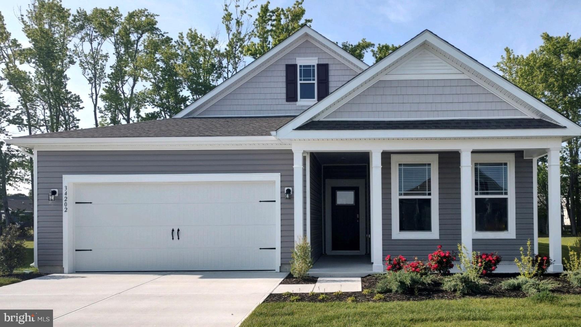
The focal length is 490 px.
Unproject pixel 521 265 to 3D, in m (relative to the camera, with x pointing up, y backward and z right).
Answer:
(-1.91, -9.11, 4.31)

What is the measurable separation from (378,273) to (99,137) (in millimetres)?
6864

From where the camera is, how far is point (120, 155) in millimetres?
11375

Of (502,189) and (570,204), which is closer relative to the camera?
(502,189)

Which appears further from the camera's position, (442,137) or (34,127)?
(34,127)

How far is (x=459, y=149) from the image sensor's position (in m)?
10.3

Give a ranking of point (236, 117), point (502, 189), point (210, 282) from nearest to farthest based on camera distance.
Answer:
point (210, 282)
point (502, 189)
point (236, 117)

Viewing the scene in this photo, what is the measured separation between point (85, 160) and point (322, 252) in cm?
732

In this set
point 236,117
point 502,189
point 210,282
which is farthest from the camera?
point 236,117

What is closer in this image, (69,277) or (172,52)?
(69,277)

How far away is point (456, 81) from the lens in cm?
1059

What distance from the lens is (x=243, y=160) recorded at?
11234 millimetres

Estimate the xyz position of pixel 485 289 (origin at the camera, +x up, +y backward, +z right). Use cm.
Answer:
(-202, -785, 313)

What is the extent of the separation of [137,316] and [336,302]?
289cm

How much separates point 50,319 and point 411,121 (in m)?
7.65

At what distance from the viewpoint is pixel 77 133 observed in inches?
463

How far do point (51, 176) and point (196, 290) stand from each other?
16.6ft

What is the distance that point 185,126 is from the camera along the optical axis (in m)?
12.7

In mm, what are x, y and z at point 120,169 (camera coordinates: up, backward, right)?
(-141, -11383, -3955)

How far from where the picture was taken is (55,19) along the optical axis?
27844 millimetres

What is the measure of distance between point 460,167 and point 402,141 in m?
1.45

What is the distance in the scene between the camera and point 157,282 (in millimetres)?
9734

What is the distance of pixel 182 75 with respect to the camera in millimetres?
27531
